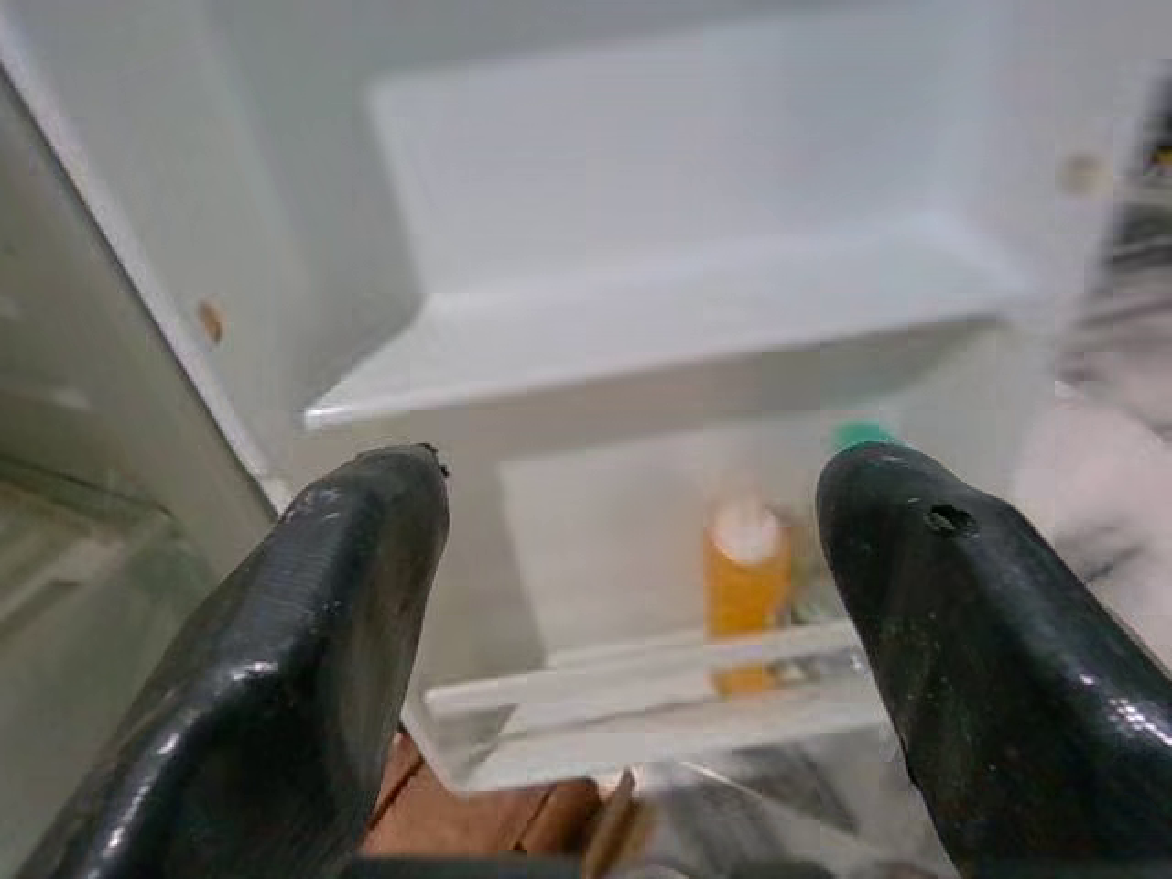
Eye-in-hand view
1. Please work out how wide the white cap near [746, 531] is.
4.4 cm
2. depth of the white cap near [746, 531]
The camera is 45.5 cm from the white cap near [746, 531].
